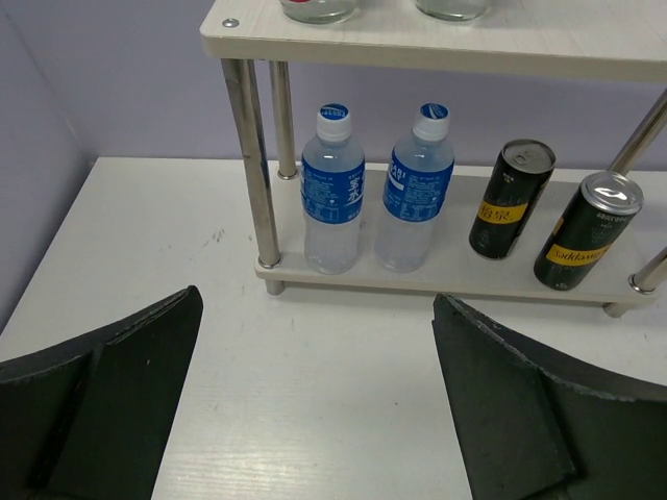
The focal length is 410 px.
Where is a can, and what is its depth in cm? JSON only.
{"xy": [526, 161], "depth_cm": 41.2}
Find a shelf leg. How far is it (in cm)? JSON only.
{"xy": [240, 70], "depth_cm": 30.9}
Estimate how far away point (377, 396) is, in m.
0.475
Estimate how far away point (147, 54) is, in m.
0.580
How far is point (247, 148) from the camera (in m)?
0.365
